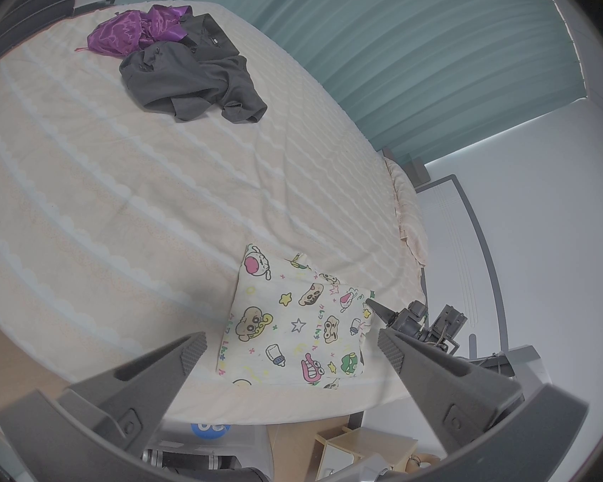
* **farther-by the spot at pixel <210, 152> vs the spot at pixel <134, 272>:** 12.0 cm.
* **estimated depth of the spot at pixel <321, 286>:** 32.3 cm.
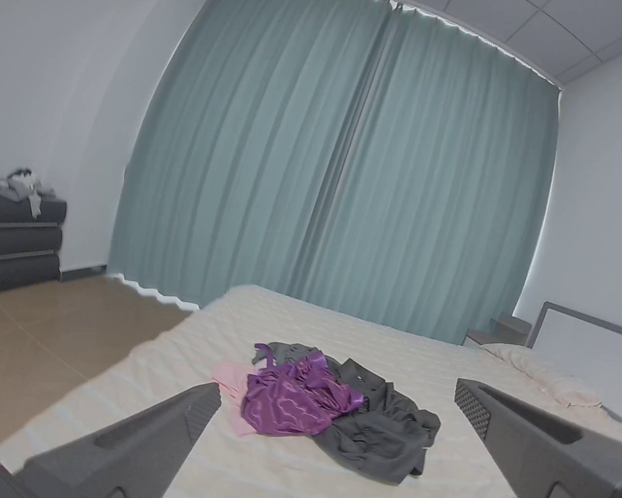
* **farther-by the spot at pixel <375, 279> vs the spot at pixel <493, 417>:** 161.4 cm.
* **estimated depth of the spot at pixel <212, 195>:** 172.1 cm.
